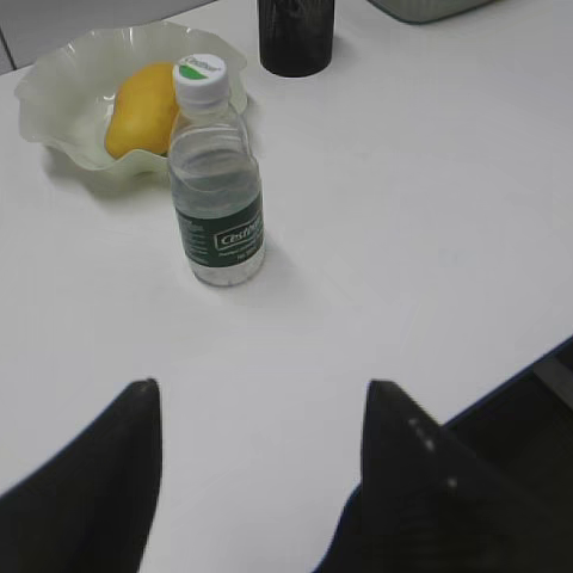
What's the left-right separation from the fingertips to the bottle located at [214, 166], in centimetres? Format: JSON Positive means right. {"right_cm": -2.4}
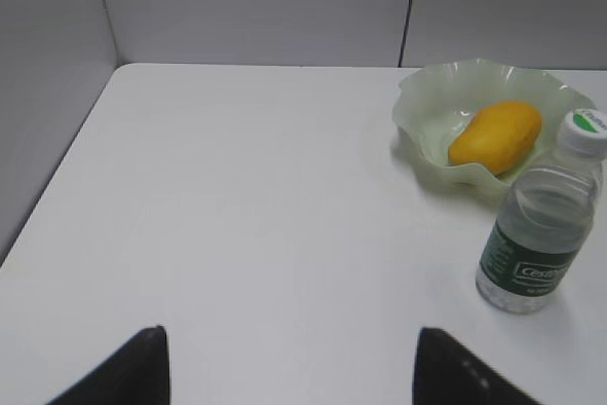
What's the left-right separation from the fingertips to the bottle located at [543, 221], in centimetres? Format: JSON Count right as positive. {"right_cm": 17.6}
